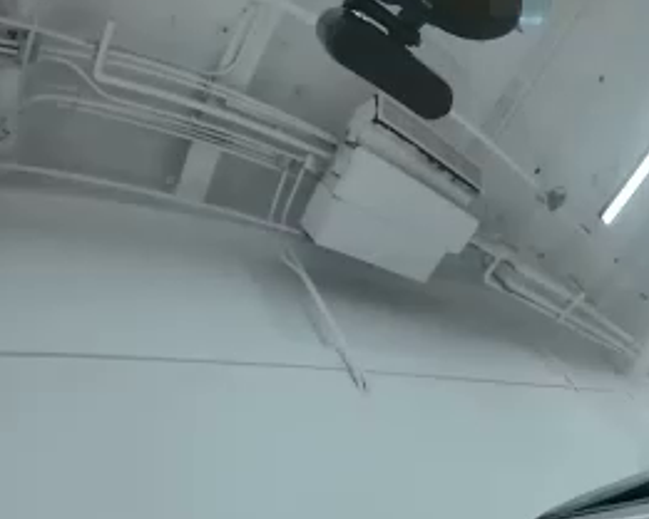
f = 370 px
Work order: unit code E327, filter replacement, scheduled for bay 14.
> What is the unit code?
The unit code is E327.
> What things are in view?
A pale wall, a boxy white unit mounted up high, pipes, a lit tube light, a dark rounded object at the top, and a dark object in the lower right corner.
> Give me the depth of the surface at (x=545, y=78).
2.56 metres.
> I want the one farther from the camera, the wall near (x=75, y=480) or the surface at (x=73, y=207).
The surface at (x=73, y=207).
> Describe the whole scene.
The camera looks up at a tilted angle toward a pale wall and a ceiling with exposed pipes. A boxy white unit hangs near the ceiling, and a lit tube light is on the right. A dark rounded object is at the top edge, and part of another dark object shows in the lower right corner.
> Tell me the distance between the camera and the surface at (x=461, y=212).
2.15 metres.
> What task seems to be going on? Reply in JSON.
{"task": "none evident", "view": "camera pointed up at a wall and ceiling"}
